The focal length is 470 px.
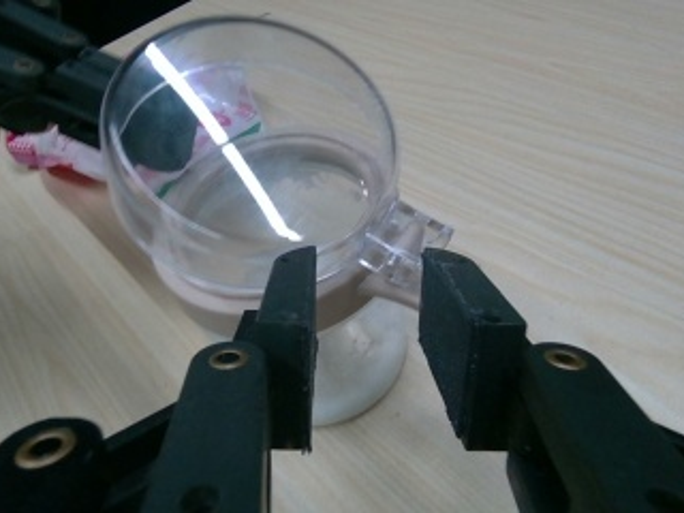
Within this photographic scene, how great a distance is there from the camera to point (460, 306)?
0.08 metres

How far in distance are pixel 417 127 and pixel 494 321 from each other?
258 millimetres

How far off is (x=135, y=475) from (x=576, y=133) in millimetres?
298

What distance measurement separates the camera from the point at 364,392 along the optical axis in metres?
0.20

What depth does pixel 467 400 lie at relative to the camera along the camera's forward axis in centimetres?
7.5

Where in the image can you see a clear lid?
[253, 161]

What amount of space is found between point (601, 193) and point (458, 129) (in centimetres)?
9.4

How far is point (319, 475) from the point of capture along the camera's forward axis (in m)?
0.18

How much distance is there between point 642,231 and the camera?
23.3 cm

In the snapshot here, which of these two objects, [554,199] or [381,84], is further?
[381,84]

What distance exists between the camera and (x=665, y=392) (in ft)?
0.60

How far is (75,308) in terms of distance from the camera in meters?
0.25

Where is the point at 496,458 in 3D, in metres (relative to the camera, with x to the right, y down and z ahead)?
(0.059, 0.076, 0.177)

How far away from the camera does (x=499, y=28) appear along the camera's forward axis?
0.37 metres

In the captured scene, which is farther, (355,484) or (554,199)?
(554,199)

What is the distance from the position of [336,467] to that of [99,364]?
0.427ft

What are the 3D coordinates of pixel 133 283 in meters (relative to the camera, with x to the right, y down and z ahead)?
(-0.118, 0.015, 0.259)

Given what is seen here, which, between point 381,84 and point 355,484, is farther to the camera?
point 381,84
